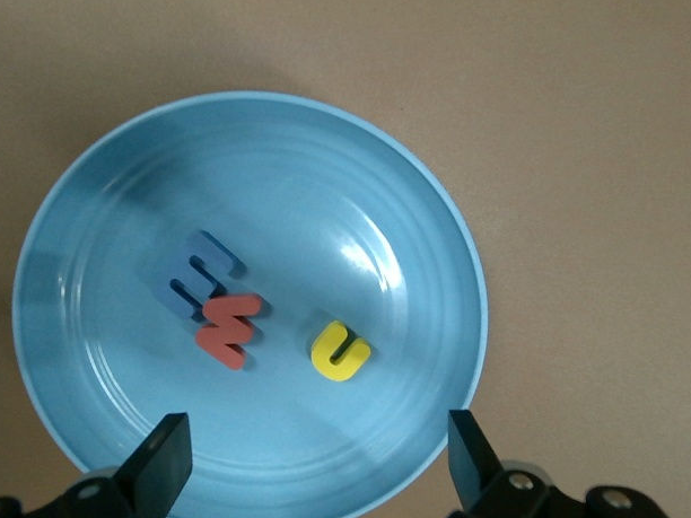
Judging by eye, point (120, 225) is 7.4 in from the camera.
The image puts point (28, 69) at a depth of 7.1 in.
The camera depth at point (93, 312) is 7.6 in.
Point (650, 113) sits 7.9 in from the camera.
Measured from the camera, point (352, 122) is 6.6 in away.
